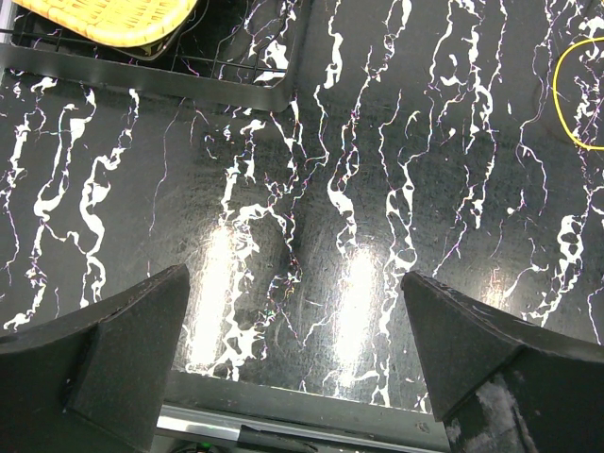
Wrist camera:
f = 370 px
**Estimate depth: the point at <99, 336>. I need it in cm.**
7.9 centimeters

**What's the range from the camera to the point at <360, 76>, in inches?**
13.2 inches

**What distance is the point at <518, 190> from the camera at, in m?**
0.338 meters

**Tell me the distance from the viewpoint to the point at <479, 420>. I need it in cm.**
9.0 centimeters

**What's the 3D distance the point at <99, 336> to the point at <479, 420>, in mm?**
92 millimeters

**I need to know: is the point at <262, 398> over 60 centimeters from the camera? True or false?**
false

